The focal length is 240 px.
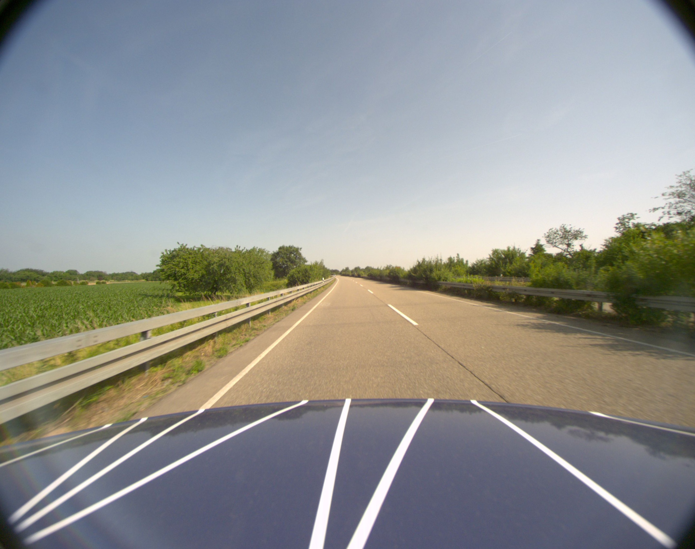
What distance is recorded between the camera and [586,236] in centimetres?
3863

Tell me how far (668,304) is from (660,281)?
0.52 m

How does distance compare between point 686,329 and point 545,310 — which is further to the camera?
point 545,310

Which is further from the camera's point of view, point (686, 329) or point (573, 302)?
point (573, 302)

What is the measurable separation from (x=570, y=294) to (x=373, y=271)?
5483 centimetres

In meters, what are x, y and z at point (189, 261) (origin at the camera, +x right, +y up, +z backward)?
(-21.18, 2.06, -32.43)

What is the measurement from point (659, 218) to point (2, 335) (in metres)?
54.7

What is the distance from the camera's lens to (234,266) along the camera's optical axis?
32.6m

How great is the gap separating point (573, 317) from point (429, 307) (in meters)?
4.95

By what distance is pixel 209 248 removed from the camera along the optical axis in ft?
113

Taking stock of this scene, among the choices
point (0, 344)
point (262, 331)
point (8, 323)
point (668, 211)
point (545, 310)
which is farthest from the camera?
point (668, 211)

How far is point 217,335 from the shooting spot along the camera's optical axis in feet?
17.3

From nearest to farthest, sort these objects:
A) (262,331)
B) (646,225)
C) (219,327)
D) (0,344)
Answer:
(219,327) < (262,331) < (0,344) < (646,225)

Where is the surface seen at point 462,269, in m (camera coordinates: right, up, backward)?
(22.52, 1.59, -48.17)

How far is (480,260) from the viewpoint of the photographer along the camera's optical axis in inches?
1769

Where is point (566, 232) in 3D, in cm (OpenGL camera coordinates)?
(3566, 736, -3998)

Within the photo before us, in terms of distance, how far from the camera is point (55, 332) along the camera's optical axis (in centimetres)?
1296

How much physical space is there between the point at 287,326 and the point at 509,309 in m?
8.82

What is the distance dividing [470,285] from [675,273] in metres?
9.53

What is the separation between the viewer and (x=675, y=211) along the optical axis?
25381 millimetres

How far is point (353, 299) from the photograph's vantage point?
54.1 ft

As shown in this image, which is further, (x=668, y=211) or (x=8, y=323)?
(x=668, y=211)

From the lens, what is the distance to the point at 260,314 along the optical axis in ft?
25.8
